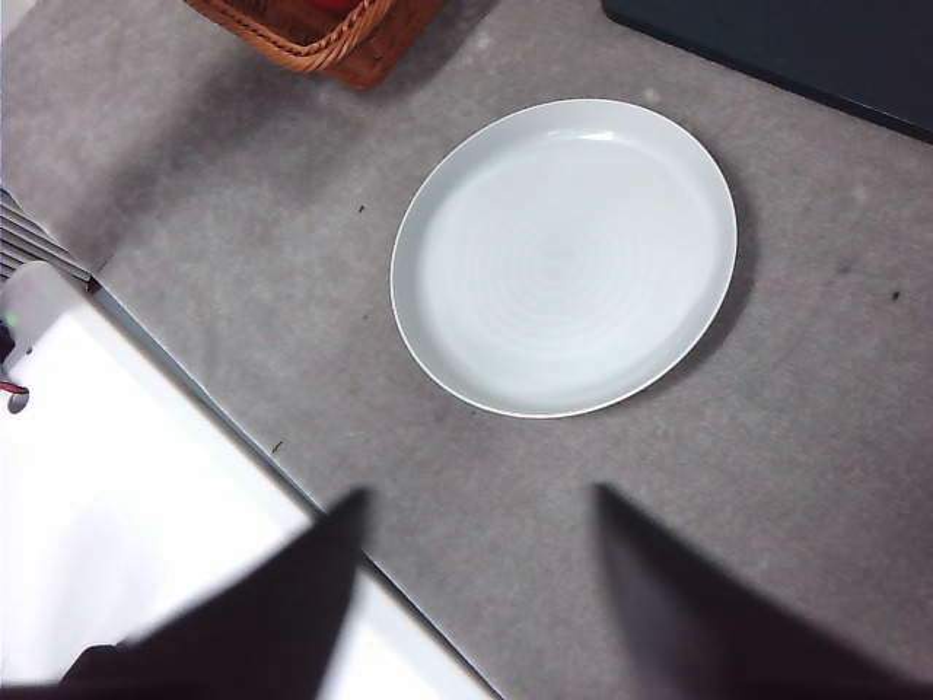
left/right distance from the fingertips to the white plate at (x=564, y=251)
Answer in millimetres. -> right: 47 mm
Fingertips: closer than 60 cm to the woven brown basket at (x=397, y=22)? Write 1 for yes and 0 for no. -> 1
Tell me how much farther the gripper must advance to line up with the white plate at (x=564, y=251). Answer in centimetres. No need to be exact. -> roughly 25 cm
